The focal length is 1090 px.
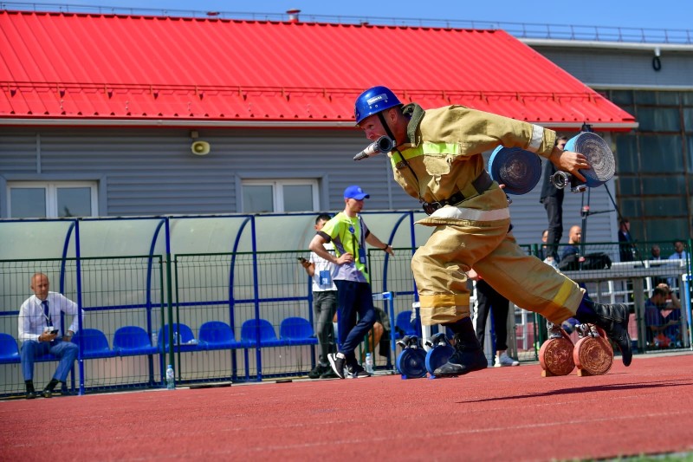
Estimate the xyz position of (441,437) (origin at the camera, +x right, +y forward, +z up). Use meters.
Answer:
(0.43, 4.96, -0.94)

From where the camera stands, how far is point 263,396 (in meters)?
9.83

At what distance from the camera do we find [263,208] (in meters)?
21.5

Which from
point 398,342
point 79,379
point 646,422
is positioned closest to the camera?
point 646,422

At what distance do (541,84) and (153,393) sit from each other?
14684 mm

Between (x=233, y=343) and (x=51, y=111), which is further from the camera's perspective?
(x=51, y=111)

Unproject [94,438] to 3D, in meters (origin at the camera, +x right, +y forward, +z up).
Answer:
(-1.39, 6.04, -1.15)

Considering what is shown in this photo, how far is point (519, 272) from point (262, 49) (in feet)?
55.7

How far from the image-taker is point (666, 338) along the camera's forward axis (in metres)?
16.4

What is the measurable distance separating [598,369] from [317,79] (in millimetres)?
14697

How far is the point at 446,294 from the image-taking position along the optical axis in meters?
7.28

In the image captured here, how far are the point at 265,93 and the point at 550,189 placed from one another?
7.87 metres

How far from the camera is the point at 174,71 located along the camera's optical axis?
21.6 meters

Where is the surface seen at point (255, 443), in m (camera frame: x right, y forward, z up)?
(-0.43, 5.20, -1.01)

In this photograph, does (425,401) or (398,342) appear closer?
(425,401)

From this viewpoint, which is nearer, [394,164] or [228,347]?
[394,164]

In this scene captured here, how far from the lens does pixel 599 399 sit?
6.50m

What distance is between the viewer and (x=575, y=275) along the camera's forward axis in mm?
15508

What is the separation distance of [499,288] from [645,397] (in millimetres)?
1522

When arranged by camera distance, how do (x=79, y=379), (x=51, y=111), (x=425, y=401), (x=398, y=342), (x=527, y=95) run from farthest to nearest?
(x=527, y=95)
(x=51, y=111)
(x=79, y=379)
(x=398, y=342)
(x=425, y=401)

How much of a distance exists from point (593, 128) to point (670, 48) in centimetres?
1056

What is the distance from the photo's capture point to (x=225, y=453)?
4.85 meters

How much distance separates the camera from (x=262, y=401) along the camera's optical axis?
8773mm
